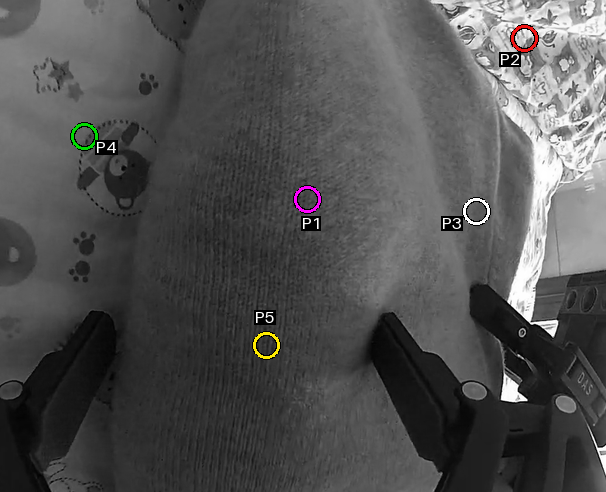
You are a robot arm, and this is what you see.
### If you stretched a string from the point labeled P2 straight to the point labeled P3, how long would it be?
Between the point labeled P2 and the point labeled P3, the distance is 25.0 cm.

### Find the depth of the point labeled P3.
The distance from the camera to the point labeled P3 is 17.7 cm.

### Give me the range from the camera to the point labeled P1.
The distance from the camera to the point labeled P1 comes out to 8.5 cm.

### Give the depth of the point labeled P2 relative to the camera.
The distance from the camera to the point labeled P2 comes out to 27.3 cm.

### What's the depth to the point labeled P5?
Seen from the camera, the point labeled P5 lies at a depth of 8.2 cm.

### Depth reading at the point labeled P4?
The point labeled P4 is at a depth of 8.8 cm.

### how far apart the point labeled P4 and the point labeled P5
The distance of the point labeled P4 from the point labeled P5 is about 7.8 cm.

